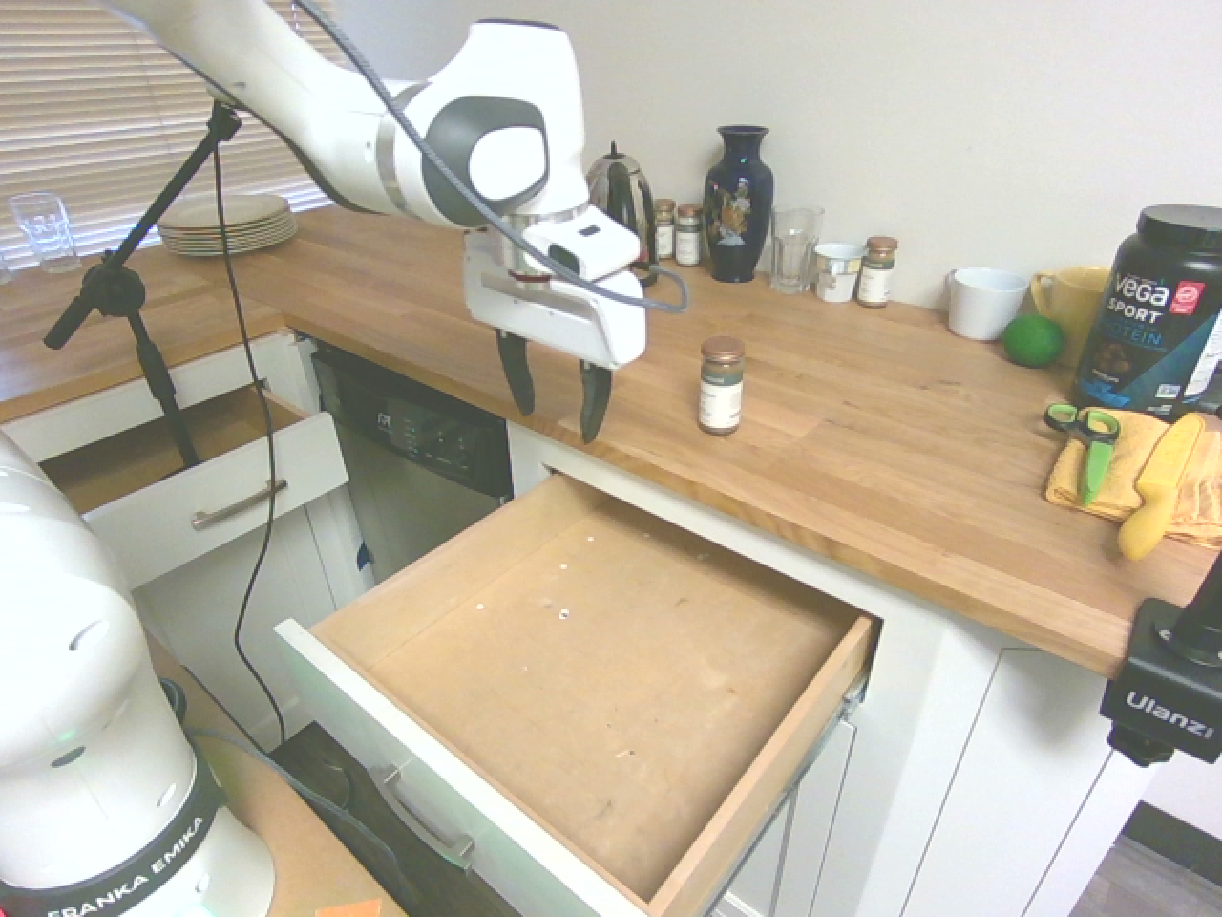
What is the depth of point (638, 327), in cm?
62.1
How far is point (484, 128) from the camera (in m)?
0.49
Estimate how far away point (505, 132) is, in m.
0.50
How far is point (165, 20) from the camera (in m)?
0.36
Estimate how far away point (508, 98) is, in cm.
50.8
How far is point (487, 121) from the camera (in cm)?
48.8
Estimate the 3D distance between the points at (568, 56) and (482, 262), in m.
0.20
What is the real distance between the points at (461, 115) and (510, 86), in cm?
5.7
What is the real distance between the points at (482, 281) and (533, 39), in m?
0.23
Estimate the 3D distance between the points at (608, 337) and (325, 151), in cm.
24.9
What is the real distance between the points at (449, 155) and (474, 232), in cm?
20.9
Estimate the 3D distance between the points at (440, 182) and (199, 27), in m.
0.15
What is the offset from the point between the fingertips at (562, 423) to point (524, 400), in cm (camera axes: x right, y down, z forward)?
-3.9, -2.3, 0.6
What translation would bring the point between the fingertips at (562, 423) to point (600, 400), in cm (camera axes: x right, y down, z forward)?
3.9, -1.9, -5.5
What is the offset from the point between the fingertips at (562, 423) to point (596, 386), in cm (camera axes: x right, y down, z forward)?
3.6, -2.9, -7.2
